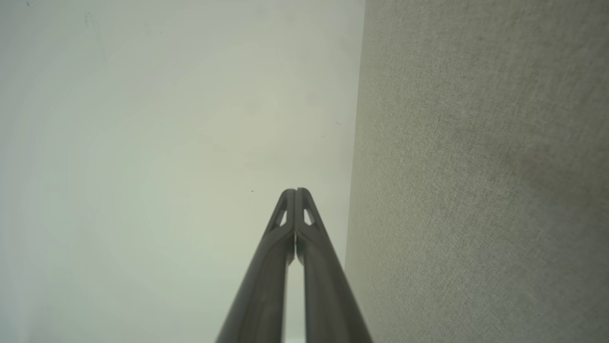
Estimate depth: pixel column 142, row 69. 39.3 centimetres
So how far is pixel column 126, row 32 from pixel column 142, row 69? 6.2 centimetres
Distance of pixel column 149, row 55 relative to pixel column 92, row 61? 9.5 centimetres
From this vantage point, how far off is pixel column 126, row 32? 37.7 centimetres
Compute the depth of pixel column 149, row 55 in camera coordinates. 38.7 centimetres
